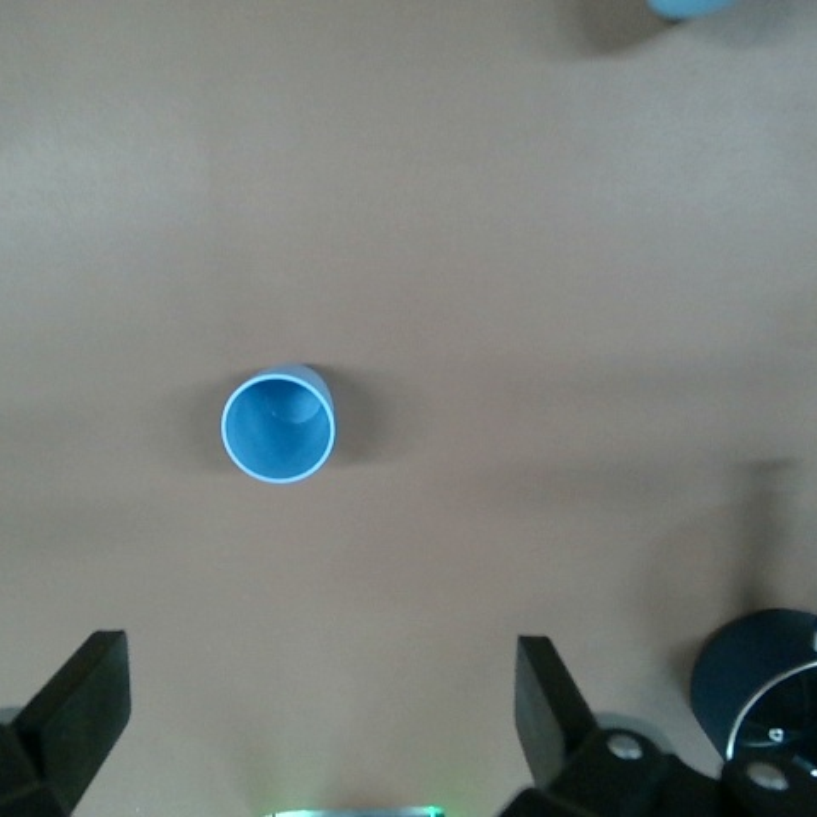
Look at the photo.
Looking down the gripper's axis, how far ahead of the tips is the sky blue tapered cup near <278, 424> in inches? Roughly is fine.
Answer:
15 inches
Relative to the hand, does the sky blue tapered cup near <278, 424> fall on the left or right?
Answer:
left
